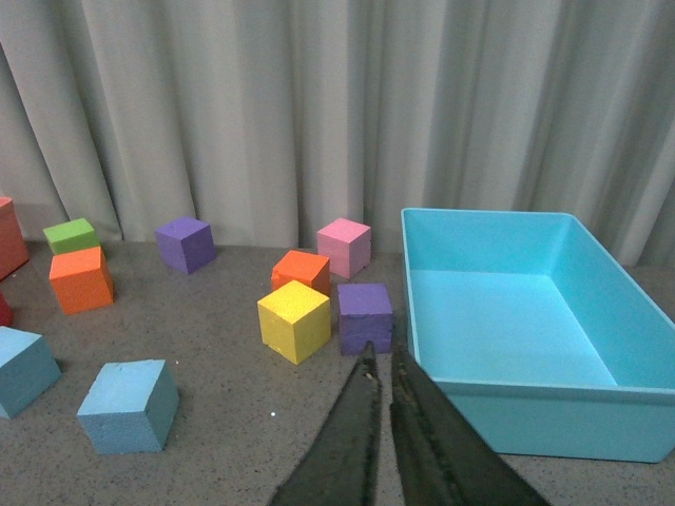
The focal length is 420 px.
How far into the scene is pixel (372,99), counting from the camera, in m? No need to be exact. Just the number. 0.63
Estimate how far from the lens pixel (490,354) is. In m, please. No need to be exact. Just the number. 0.49
From pixel (437,254), how far is pixel (407,201), in m? No need to be exact. Just the number. 0.10
What's the camera's distance to pixel (165,320), in m? No need to be exact. Just the number. 0.55
Pixel (121,211) — depth, in m? No need to be exact. Just the number. 0.72
What's the distance to pixel (600,161) from the camera position, in m? No need to be exact. Just the number. 0.63
